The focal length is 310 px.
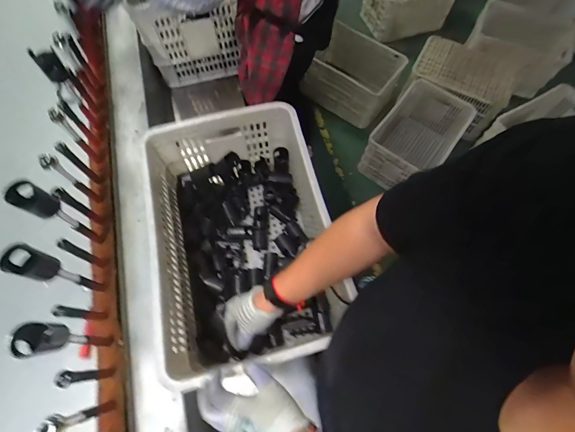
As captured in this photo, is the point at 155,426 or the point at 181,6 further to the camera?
the point at 181,6

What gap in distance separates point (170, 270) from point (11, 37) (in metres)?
1.481

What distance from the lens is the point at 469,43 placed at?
2100 mm

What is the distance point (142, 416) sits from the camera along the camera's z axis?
564 mm

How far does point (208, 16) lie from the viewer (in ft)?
3.148

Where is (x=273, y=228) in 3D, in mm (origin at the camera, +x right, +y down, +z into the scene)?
(-42, 37, 912)

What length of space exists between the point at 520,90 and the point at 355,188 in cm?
142.3

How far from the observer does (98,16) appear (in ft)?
2.842

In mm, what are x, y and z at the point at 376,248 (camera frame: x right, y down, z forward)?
(134, 49, 463)

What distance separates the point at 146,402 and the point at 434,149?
1.995 m

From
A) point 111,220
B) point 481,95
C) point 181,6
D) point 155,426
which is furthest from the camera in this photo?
point 481,95

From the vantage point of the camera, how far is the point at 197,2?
0.732 meters

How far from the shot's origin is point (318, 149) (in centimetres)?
189.9

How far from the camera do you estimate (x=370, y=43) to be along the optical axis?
2.028 meters

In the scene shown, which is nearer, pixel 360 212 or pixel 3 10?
pixel 360 212

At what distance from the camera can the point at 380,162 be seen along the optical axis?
5.437ft

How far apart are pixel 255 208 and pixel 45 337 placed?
0.550 metres

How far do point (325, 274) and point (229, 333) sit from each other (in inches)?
9.08

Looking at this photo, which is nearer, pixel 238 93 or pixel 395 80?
pixel 238 93

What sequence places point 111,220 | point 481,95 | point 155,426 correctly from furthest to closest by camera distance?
1. point 481,95
2. point 111,220
3. point 155,426

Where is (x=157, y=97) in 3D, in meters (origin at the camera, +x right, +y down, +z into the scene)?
(-0.455, -0.414, 1.075)

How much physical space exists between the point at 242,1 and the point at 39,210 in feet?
2.561

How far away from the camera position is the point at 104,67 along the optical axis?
90.0 centimetres
